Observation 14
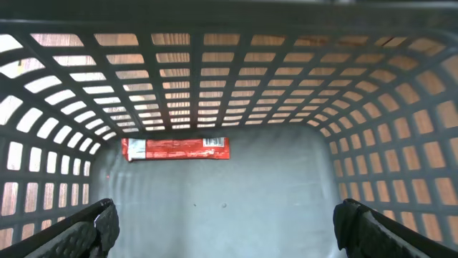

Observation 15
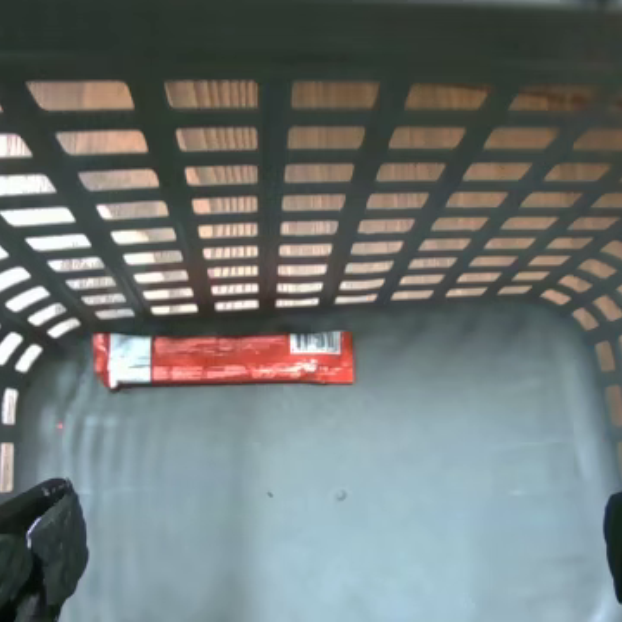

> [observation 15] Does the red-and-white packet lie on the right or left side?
left
